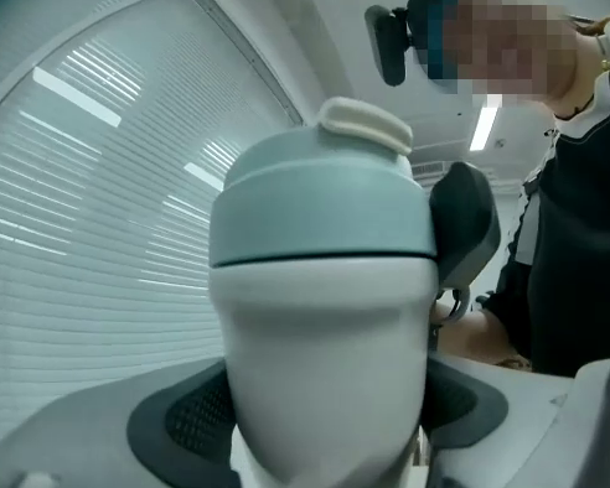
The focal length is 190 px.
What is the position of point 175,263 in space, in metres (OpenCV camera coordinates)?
(-0.314, 0.040, 0.410)

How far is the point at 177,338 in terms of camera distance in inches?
14.45

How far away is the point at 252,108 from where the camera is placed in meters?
0.77

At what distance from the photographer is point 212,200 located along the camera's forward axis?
1.770 ft

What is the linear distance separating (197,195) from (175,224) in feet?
0.37

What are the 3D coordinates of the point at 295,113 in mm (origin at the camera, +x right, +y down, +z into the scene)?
(-76, -890, 1165)

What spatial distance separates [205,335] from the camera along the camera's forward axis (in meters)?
0.43

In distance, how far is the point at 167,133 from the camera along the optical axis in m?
0.42

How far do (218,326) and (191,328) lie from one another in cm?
8.5

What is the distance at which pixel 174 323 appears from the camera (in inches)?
14.59

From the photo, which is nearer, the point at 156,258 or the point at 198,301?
the point at 156,258

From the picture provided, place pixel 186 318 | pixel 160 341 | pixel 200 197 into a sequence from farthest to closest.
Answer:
pixel 200 197 → pixel 186 318 → pixel 160 341

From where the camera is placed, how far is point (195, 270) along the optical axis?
454 millimetres

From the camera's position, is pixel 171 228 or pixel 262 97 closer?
pixel 171 228

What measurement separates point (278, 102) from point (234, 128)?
0.54m

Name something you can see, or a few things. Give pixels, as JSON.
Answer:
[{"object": "white plastic bottle", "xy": [327, 362]}]

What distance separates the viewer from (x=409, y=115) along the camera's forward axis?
195.4 centimetres

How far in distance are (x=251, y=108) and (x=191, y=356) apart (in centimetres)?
96.3
